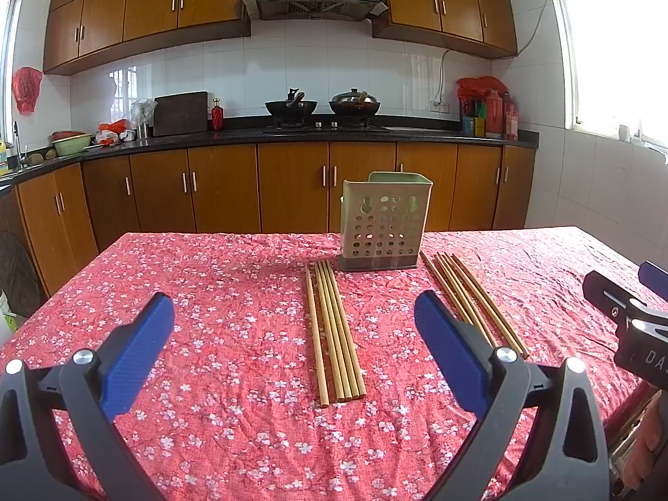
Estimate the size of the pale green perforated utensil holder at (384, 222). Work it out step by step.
Physical span ~ 15.5 cm
Edge pixels: (384, 269), (388, 171)
Span in the image = sqrt((388 - 384)**2 + (269 - 171)**2) = 98 px
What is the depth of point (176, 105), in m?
1.833
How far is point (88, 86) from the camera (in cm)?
177.9
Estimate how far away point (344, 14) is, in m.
1.630
